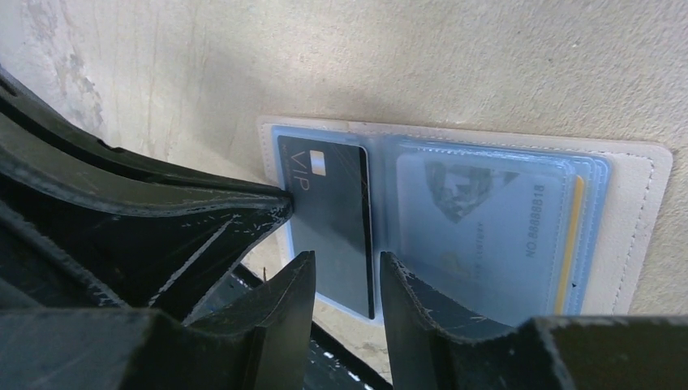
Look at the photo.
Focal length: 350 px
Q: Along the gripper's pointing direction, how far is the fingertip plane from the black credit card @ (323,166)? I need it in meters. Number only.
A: 0.035
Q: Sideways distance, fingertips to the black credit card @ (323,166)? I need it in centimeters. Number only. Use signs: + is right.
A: -1.0
